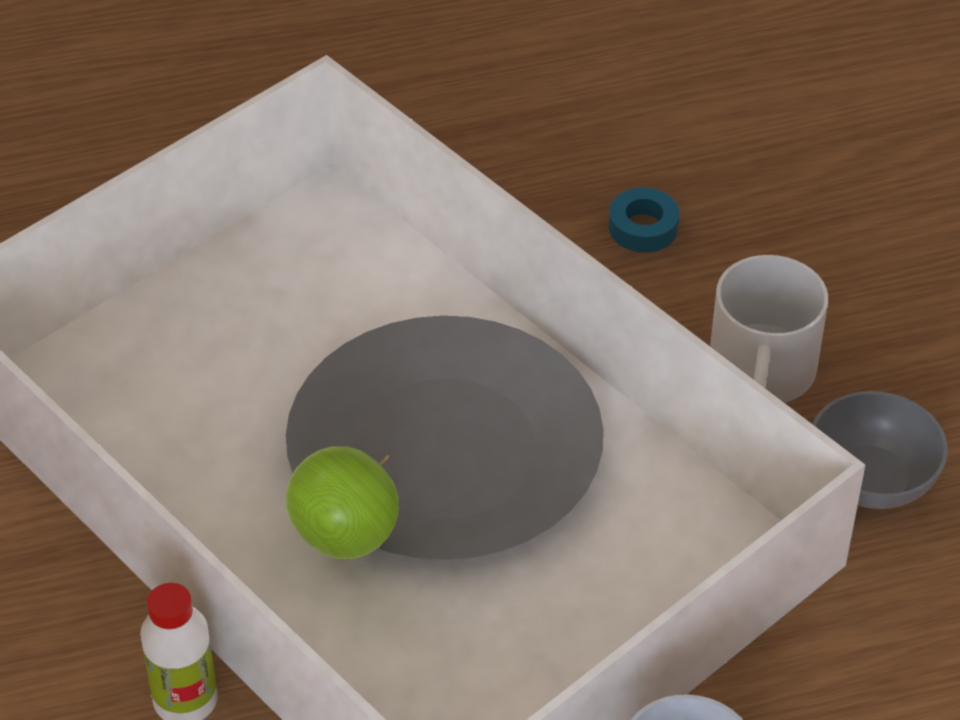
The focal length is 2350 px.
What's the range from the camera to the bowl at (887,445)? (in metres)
1.84 metres
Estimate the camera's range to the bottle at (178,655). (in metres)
1.61 metres
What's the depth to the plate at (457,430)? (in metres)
1.84 metres
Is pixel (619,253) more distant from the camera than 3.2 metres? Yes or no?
No
